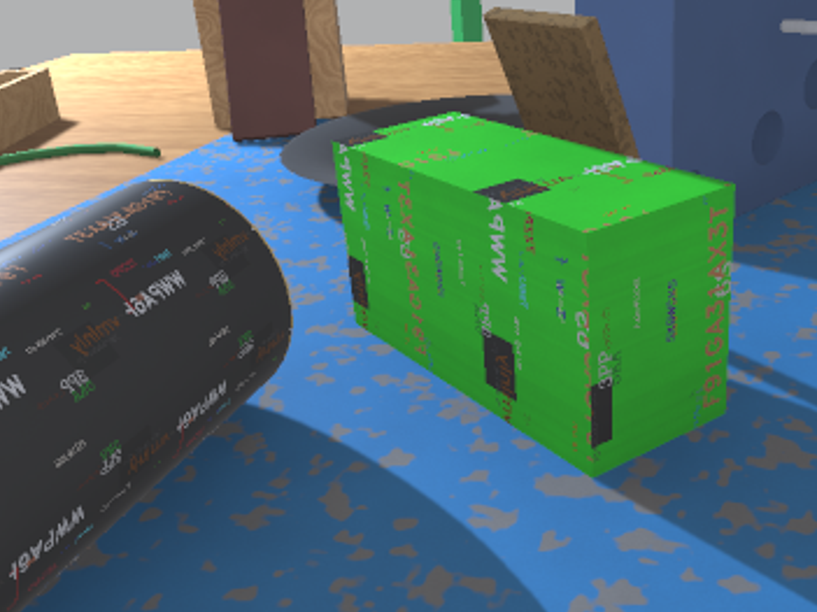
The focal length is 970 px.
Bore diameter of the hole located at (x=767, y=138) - 2.1 cm
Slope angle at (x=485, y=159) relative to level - 0 deg
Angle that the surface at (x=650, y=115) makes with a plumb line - 0 deg
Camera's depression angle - 24 deg
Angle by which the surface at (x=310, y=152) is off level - 18 deg
